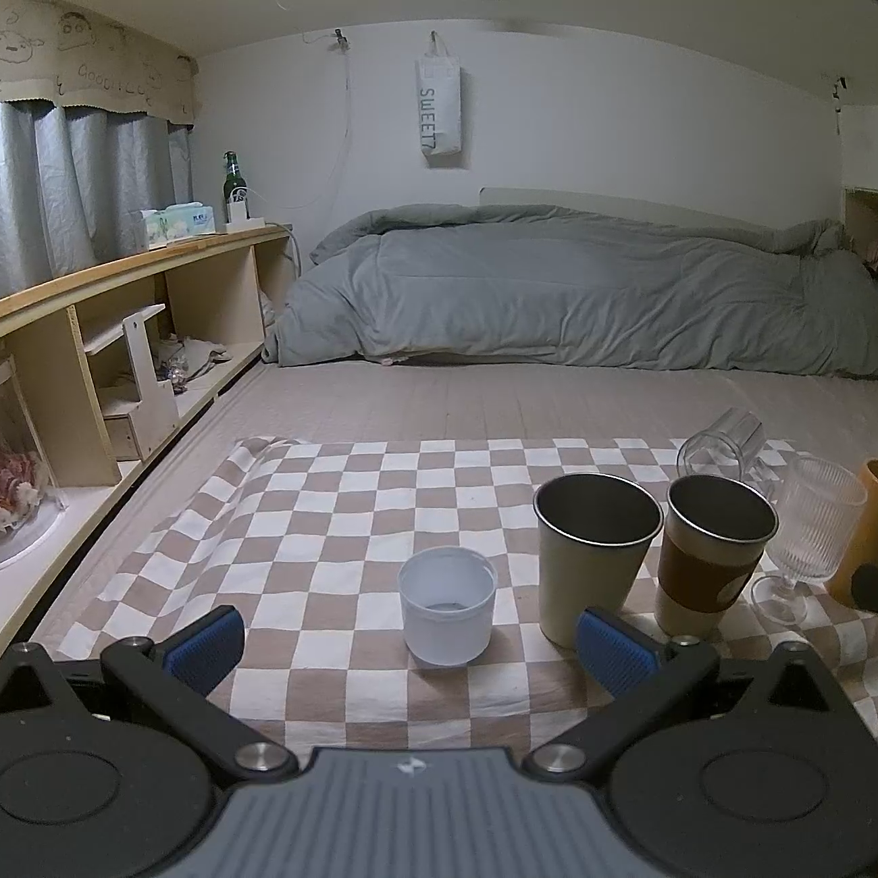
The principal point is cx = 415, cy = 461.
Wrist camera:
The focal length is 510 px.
Relative to the camera, what is the 3D location of the small white plastic cup? Give three values in mm along the axes x right, y down, z forward.
[28, 68, 362]
